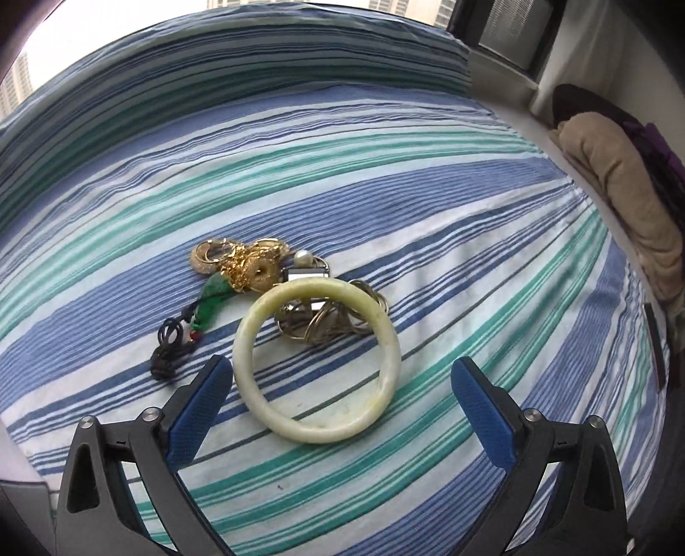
**Question:** Out of pixel column 274, row 190 and pixel column 343, row 424, which one is the farther away?
[1] pixel column 343, row 424
[2] pixel column 274, row 190
**Answer:** 2

**Question:** how far away is pixel column 400, row 221 from the camera in this shot
[1] 63.0 cm
[2] 12.3 cm
[3] 21.2 cm
[4] 36.6 cm
**Answer:** 3

**Question:** Depth-wise, pixel column 373, row 190 or pixel column 327, row 363: which comes first?
[1] pixel column 373, row 190
[2] pixel column 327, row 363
**Answer:** 2

**Question:** Measure the straight-line distance from pixel column 327, row 363 to pixel column 373, row 190.
[1] 8.9 cm
[2] 15.8 cm
**Answer:** 2

**Question:** Can you estimate how far pixel column 400, row 221 is from pixel column 274, row 190?
[1] 2.6 cm
[2] 22.6 cm
[3] 11.0 cm
[4] 5.4 cm
**Answer:** 3

